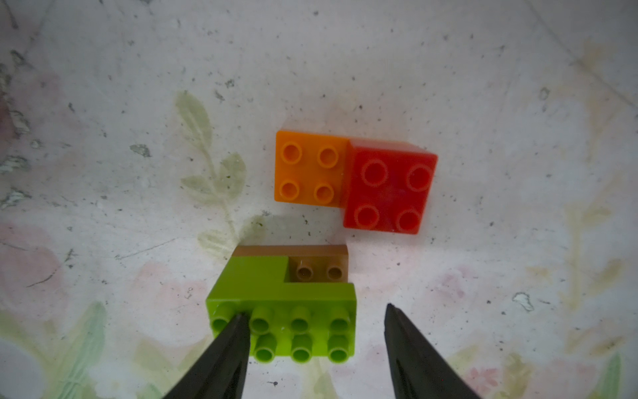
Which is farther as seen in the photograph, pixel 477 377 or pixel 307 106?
pixel 477 377

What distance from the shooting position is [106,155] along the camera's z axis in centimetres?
11.3

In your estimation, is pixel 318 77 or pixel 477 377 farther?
pixel 477 377

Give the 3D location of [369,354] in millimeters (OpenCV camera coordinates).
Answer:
(37, 104, 157)

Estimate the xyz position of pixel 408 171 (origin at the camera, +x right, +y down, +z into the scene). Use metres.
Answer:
(0.033, -0.008, 0.080)

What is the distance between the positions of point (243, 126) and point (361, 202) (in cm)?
6.6

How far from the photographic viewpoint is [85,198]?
0.396 ft

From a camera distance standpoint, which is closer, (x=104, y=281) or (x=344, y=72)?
(x=344, y=72)

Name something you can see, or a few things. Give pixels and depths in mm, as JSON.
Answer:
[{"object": "green brick", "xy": [282, 310], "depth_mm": 92}, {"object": "brown brick", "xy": [319, 271], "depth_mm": 118}, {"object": "red brick", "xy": [390, 186], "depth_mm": 84}, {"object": "orange brick", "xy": [309, 169], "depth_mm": 102}]

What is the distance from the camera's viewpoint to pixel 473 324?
0.480 ft

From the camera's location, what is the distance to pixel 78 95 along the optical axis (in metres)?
0.104

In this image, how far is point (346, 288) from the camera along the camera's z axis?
3.83 inches

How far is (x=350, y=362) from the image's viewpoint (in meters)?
0.159

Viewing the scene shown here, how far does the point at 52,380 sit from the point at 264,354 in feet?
0.666

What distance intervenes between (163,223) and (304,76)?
106 mm

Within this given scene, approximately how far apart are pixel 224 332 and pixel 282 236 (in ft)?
0.180

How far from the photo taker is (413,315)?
0.144 meters

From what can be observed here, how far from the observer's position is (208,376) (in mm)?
62
